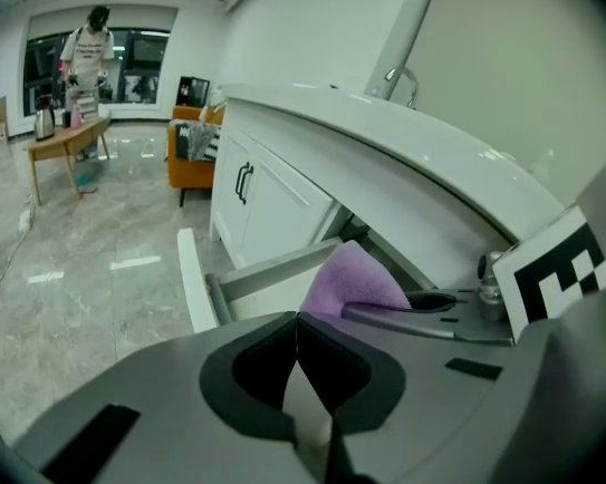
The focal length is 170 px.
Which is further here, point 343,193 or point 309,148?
point 309,148

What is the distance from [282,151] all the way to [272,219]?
154 millimetres

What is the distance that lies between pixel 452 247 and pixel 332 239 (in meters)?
0.19

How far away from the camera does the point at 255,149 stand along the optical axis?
0.39 meters

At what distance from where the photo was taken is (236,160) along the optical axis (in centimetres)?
49.0

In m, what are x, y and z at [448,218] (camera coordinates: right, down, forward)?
(0.151, -0.023, 0.145)

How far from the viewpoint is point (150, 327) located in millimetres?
470

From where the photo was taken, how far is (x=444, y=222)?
0.15 m

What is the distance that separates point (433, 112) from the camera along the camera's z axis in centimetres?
50.1

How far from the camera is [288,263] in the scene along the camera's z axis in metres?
0.25

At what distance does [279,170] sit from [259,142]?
0.12 meters

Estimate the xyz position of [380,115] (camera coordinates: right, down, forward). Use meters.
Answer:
(0.081, -0.130, 0.140)

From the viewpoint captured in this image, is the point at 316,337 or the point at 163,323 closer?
the point at 316,337

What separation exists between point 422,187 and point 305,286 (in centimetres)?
22.4

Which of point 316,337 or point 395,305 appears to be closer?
point 316,337

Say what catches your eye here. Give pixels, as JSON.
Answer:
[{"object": "wooden table", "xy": [64, 141]}]

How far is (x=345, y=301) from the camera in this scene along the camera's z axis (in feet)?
0.47

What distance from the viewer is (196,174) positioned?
886 mm
